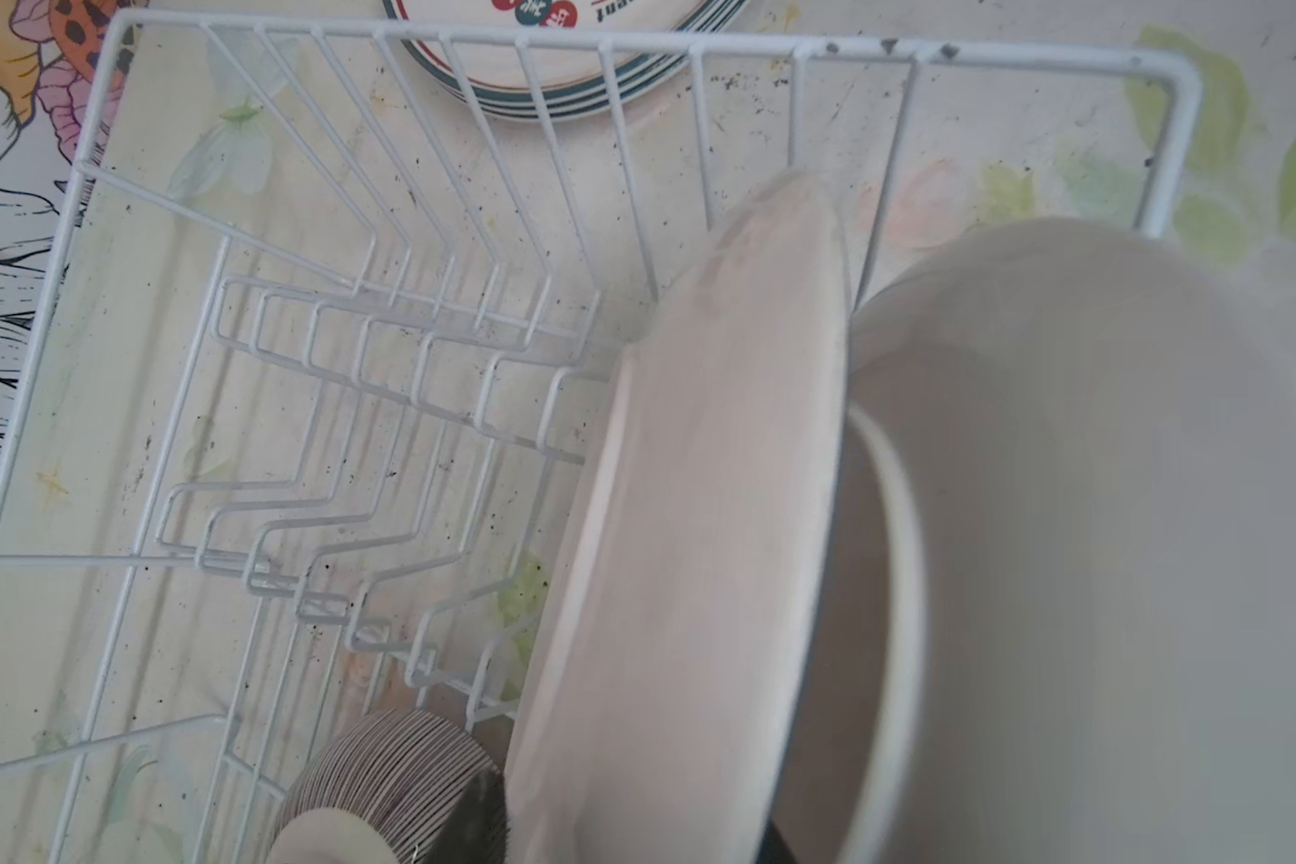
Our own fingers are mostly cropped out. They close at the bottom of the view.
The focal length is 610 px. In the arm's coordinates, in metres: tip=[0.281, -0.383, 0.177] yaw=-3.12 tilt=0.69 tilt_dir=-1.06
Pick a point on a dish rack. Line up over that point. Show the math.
Dish rack: at (335, 404)
Going straight down, the gripper lands at: (747, 647)
Offset right in the picture: about -0.209 m
Offset up in the picture: about 0.109 m
Picture right, in the arm's axes = (cos(yaw), sin(yaw)) = (cos(-3.12), sin(-3.12)) = (-1.000, -0.022)
Picture up, in the arm's axes = (-sin(yaw), cos(yaw)) = (0.022, -1.000)
Move = offset right * picture right + offset up * picture up = -0.209 * (-1.000, -0.022) + 0.109 * (0.022, -1.000) = (0.211, -0.104) m
Goal = tip + move = (0.281, -0.383) + (0.211, -0.104) = (0.492, -0.487) m
Distance to move = sqrt(0.211^2 + (-0.104)^2) = 0.235 m
Already lined up (within 0.02 m)? 0.235 >= 0.02, so no
